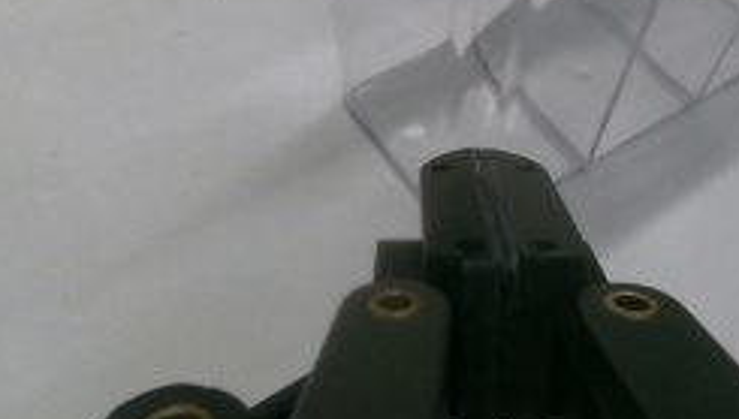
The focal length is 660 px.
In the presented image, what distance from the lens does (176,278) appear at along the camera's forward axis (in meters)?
0.16

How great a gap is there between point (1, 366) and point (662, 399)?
13.9 cm

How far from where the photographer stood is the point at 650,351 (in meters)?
0.07

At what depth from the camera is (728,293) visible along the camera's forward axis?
0.489 ft

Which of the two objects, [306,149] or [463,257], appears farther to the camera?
[306,149]

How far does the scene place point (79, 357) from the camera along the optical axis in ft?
0.48

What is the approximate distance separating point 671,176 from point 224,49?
131mm

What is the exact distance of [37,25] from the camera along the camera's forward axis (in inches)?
8.16

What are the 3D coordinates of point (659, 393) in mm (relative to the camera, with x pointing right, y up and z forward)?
(29, -19, 62)

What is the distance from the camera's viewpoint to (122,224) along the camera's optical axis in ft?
0.55

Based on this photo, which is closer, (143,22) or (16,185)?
(16,185)

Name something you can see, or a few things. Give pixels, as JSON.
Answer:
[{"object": "organizer", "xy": [577, 31]}]

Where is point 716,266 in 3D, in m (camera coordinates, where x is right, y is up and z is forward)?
(0.086, -0.014, 0.153)

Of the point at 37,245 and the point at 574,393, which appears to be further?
the point at 37,245

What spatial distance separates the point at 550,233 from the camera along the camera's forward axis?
0.09 m

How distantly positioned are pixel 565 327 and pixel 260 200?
103 mm

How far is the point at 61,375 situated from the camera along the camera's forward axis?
0.14 metres

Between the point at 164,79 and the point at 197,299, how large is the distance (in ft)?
0.23
